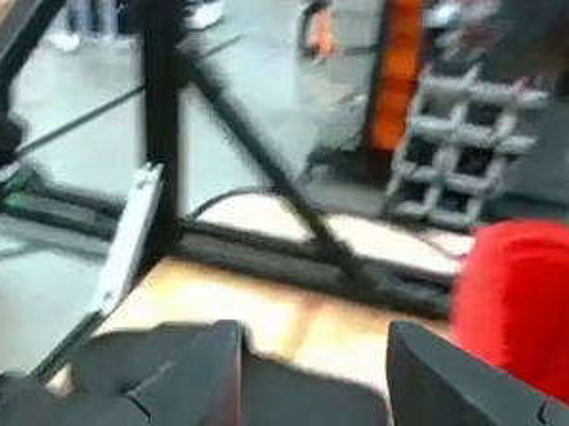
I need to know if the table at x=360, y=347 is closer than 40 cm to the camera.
no

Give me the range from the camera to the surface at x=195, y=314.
58 cm

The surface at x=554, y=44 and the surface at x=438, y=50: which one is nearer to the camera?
the surface at x=554, y=44

